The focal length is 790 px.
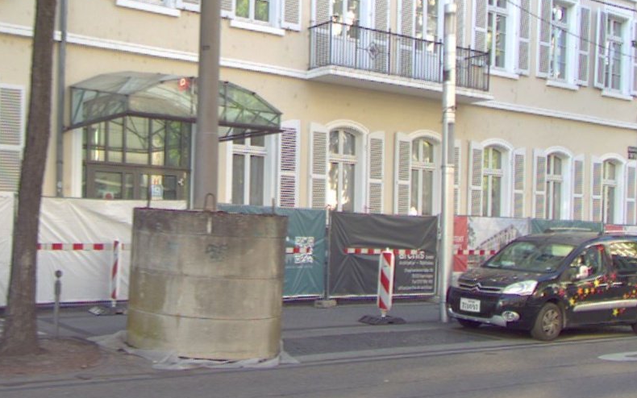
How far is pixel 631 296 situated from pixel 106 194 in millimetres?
9564

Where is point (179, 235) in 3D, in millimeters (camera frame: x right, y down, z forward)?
(-1765, 443, 10021)

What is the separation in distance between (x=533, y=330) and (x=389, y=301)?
3795 mm

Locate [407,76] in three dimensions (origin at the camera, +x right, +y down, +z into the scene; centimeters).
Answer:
(191, -267, 1900)

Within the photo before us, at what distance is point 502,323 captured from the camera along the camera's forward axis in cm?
1512

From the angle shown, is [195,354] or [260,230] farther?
[260,230]

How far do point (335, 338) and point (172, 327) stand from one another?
3027 millimetres

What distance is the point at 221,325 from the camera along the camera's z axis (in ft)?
33.1

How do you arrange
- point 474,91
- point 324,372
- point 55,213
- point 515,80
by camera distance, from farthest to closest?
point 515,80
point 474,91
point 55,213
point 324,372

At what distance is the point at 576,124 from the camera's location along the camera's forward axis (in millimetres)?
25004

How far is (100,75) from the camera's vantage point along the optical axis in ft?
47.6

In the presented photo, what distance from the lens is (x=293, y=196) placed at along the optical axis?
58.3 ft

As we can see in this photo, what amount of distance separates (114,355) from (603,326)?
9.78 meters

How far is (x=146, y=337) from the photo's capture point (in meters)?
10.1

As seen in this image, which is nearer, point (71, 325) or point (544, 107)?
point (71, 325)

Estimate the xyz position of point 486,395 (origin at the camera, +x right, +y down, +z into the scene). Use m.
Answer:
(1.56, 1.82, 8.05)

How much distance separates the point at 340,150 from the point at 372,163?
2.82ft

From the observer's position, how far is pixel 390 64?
65.0 feet

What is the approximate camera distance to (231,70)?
1666cm

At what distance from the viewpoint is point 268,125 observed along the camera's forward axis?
1453cm

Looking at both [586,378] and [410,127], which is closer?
[586,378]

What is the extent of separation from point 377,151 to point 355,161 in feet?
2.18

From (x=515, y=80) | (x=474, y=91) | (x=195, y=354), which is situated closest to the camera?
(x=195, y=354)
